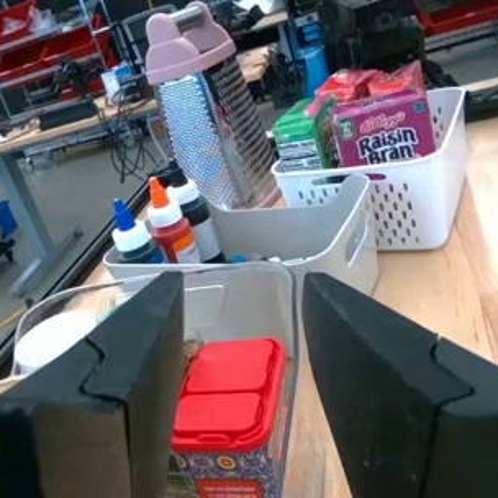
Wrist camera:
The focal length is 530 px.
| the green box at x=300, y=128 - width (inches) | 2.0 |
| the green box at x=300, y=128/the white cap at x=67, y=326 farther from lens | green box |
